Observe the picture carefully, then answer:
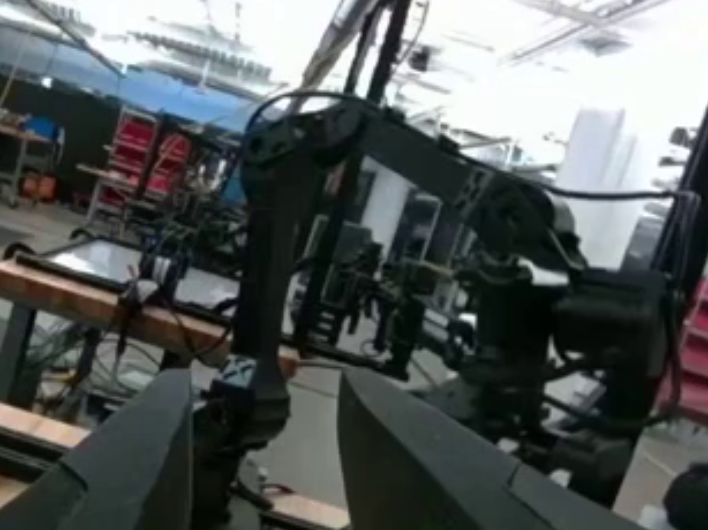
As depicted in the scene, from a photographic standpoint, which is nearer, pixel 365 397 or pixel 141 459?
pixel 141 459

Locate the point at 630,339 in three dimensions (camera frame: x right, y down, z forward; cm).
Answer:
(19.0, 5.3, 57.3)

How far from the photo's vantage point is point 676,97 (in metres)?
4.744

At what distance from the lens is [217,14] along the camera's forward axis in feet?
17.828

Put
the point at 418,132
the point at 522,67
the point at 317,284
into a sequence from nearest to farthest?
the point at 418,132
the point at 317,284
the point at 522,67

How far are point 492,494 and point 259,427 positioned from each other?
686mm

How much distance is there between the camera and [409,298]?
189.0cm

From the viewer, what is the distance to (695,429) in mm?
5584

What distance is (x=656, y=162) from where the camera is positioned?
4.727m

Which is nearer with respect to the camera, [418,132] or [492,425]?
[492,425]

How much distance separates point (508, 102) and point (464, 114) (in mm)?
300

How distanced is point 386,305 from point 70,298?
812mm

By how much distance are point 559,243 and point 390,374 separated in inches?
52.66

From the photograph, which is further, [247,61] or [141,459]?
[247,61]

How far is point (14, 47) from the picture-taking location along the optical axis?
5.399 metres

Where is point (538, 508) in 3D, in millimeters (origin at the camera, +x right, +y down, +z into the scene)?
(16, 22, 70)

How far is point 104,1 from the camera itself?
210.45 inches

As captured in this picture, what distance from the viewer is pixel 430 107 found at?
5630 mm

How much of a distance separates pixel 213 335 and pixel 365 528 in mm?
1629

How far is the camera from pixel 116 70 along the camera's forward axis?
5.520 meters

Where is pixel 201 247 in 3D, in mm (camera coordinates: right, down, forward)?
(-421, -48, 2022)

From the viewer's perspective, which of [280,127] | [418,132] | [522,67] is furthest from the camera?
[522,67]

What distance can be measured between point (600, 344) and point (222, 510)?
0.390m
